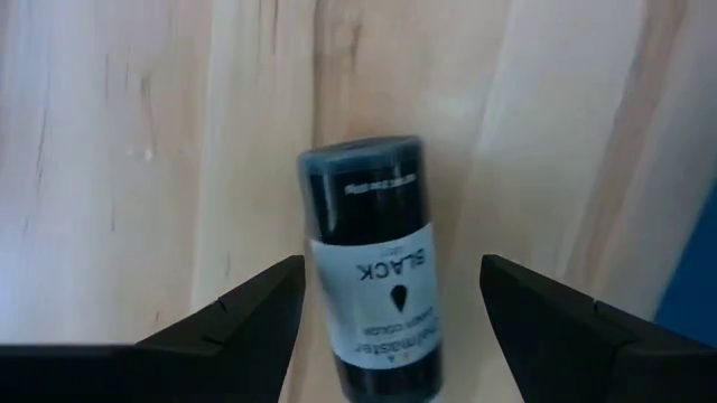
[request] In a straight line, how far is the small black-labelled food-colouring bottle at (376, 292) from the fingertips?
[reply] 0.016 metres.
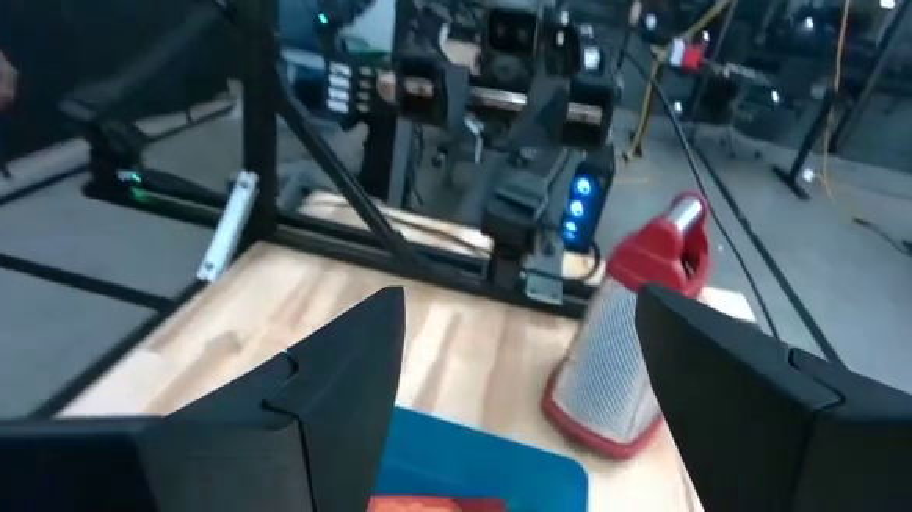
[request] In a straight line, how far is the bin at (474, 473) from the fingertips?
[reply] 0.403 metres.
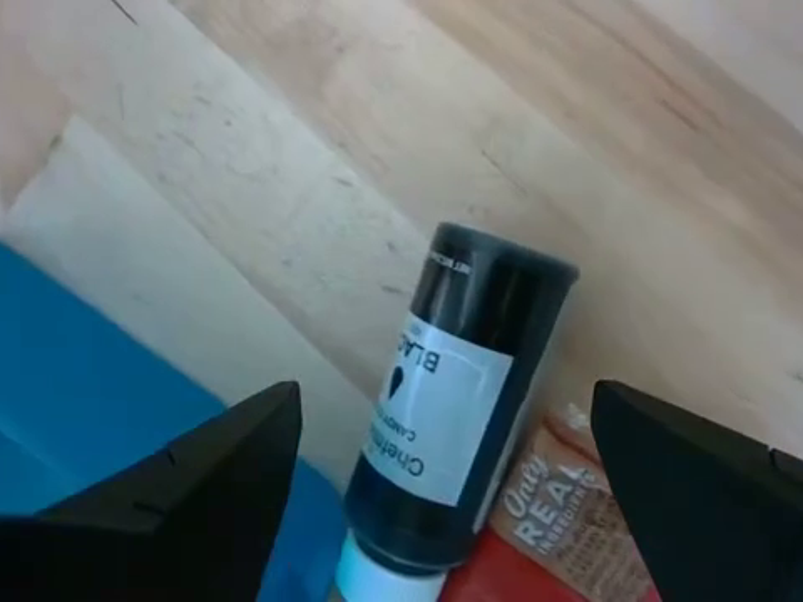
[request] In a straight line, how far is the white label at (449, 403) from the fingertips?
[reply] 0.009 metres.
